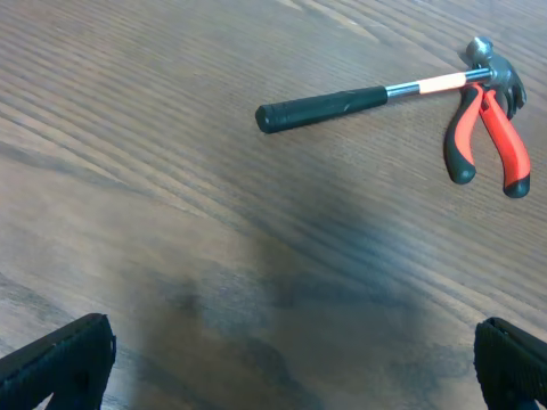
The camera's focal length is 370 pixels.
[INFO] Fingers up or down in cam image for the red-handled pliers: up
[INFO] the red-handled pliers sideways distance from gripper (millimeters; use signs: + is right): 122
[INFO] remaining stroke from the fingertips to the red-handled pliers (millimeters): 180
